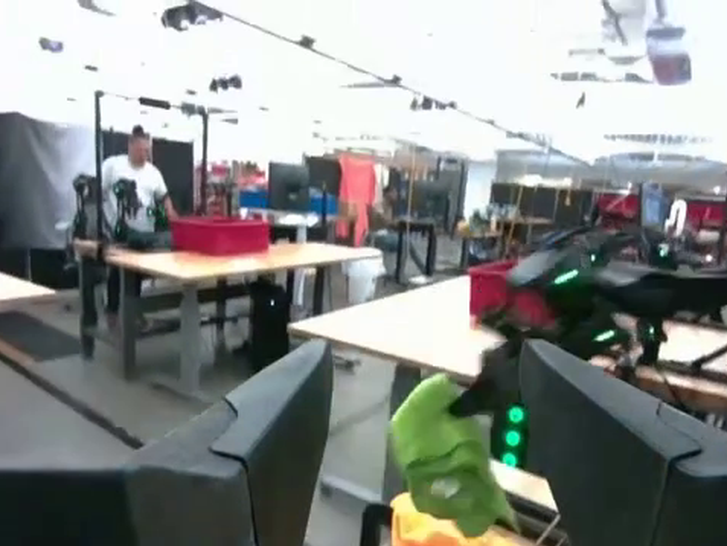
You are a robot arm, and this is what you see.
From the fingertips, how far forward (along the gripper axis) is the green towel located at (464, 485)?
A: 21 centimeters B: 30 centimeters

B

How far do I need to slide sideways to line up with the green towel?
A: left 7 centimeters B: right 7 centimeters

B

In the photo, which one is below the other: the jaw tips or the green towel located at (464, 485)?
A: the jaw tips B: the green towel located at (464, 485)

B

